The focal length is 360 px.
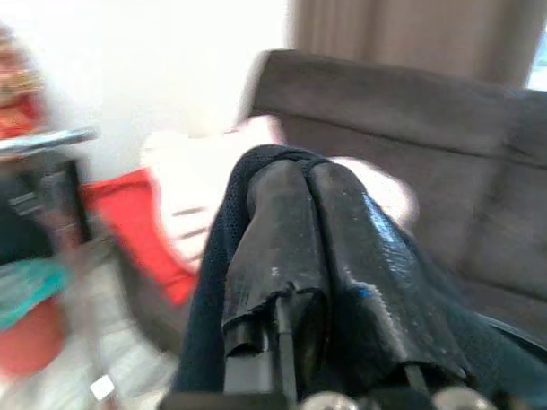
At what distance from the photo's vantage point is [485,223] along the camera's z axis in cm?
88.9

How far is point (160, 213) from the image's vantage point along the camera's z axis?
2.662 ft

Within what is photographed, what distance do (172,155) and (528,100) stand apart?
2.825 ft

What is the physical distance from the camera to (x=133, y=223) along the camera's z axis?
866 mm

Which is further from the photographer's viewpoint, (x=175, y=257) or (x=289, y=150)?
(x=175, y=257)

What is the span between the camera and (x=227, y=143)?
910 mm

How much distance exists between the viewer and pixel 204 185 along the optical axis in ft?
2.739

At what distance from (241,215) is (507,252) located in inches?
37.83

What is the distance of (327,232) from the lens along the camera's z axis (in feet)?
0.213

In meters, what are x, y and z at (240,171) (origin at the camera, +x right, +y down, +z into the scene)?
(-0.009, -0.009, 0.099)

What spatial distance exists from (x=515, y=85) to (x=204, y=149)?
0.874 metres

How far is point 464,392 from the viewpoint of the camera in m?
0.063

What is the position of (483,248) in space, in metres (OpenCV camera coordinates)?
(0.520, 0.109, 0.887)

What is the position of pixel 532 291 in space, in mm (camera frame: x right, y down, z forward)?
(610, 203, 846)

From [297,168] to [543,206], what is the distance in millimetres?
970

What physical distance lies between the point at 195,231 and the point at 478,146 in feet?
2.384

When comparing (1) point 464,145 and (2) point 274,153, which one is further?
(1) point 464,145

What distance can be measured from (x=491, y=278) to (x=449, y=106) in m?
0.446

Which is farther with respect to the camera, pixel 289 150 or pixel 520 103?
pixel 520 103

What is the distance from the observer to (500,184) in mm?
883

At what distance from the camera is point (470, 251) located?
2.975 feet
